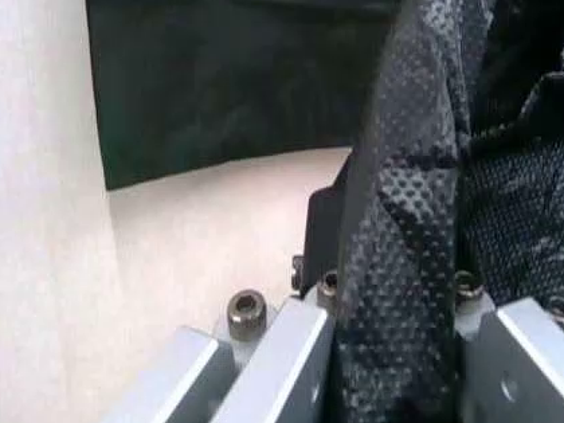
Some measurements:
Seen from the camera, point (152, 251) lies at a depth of 45.2 cm.
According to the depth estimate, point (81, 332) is 45.1 cm from the camera.
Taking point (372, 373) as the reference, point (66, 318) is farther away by 35.2 cm.
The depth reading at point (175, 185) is 43.6 cm.
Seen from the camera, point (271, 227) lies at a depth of 49.8 cm.
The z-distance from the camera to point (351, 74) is 44.5 cm.
